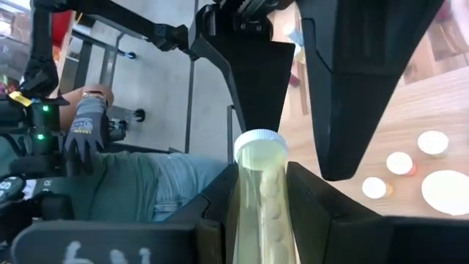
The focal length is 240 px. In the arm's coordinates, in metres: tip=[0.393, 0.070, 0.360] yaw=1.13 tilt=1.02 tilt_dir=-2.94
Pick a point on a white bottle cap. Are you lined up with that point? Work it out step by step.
White bottle cap: pixel (258, 135)
Going straight down, the gripper lands at: (258, 173)
Gap right in the image ≈ 0.005 m
Gap up in the image ≈ 0.016 m
Image right, in the arm's axes = (cos(yaw), sin(yaw)) = (cos(1.13), sin(1.13)) = (0.427, 0.904)
Image up, in the arm's axes = (-sin(yaw), cos(yaw)) = (-0.904, 0.427)
Move = gap right × image right + gap up × image up = 0.005 × (0.427, 0.904) + 0.016 × (-0.904, 0.427) = (-0.012, 0.011) m
Target = tip + move = (0.393, 0.070) + (-0.012, 0.011) = (0.381, 0.081) m
Distance to move = √((-0.012)² + 0.011²) = 0.016 m
Lined up (within 0.02 m)? 0.016 < 0.02, so yes
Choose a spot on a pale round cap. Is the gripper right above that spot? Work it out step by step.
Pale round cap: pixel (434, 140)
Going straight down, the gripper lands at: (258, 173)
Gap right in the image ≈ 0.054 m
Gap up in the image ≈ 0.072 m
Image right, in the arm's axes = (cos(yaw), sin(yaw)) = (cos(1.13), sin(1.13)) = (0.427, 0.904)
Image up, in the arm's axes = (-sin(yaw), cos(yaw)) = (-0.904, 0.427)
Move = gap right × image right + gap up × image up = 0.054 × (0.427, 0.904) + 0.072 × (-0.904, 0.427) = (-0.042, 0.080) m
Target = tip + move = (0.393, 0.070) + (-0.042, 0.080) = (0.351, 0.150) m
Distance to move = √((-0.042)² + 0.080²) = 0.090 m
Lined up (within 0.02 m)? 0.090 ≥ 0.02, so no
